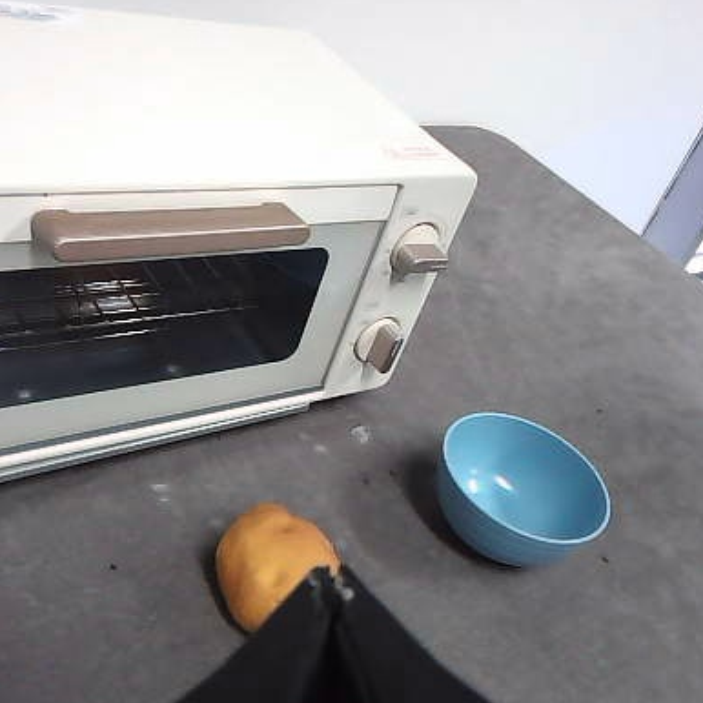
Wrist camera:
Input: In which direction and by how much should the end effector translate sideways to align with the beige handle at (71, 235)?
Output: left by 113 mm
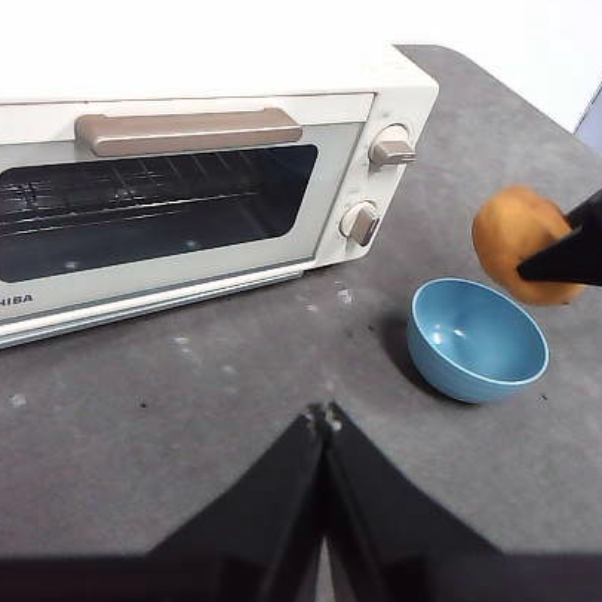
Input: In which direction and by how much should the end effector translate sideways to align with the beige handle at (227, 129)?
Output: left by 57 mm
